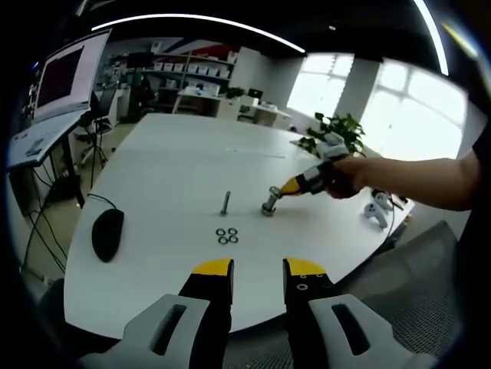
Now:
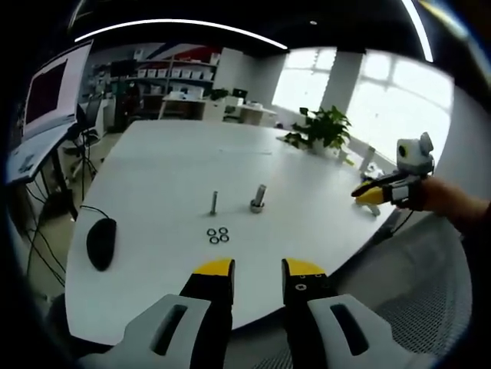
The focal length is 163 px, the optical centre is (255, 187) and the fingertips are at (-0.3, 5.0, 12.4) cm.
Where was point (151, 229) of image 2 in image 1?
[159, 224]
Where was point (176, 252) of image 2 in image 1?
[183, 249]
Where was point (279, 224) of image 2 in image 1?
[289, 230]
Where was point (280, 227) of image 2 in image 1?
[289, 233]
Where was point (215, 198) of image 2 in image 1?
[227, 198]
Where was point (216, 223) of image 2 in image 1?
[226, 223]
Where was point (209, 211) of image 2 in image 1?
[220, 210]
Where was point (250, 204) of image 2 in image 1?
[261, 207]
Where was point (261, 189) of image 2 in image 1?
[273, 193]
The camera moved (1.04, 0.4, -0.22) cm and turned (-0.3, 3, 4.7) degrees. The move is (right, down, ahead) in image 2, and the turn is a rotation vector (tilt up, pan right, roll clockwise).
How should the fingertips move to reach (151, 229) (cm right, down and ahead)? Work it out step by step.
Match in image 1: (159, 224)
Lens distortion: too large to triangulate
Estimated depth ≈ 26.4 cm
Right of the camera ≈ -20.5 cm
Down from the camera ≈ 8.3 cm
From the fingertips = (right, down, depth) - fingertips = (-20.5, 8.3, 26.4) - (-0.3, 5.0, 12.4) = (-20.2, 3.3, 14.0) cm
Between the fingers? no
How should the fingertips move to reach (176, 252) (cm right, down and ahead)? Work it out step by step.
Match in image 1: (183, 249)
Lens distortion: too large to triangulate
Estimated depth ≈ 24.5 cm
Right of the camera ≈ -13.9 cm
Down from the camera ≈ 11.4 cm
From the fingertips = (right, down, depth) - fingertips = (-13.9, 11.4, 24.5) - (-0.3, 5.0, 12.4) = (-13.6, 6.4, 12.1) cm
Between the fingers? no
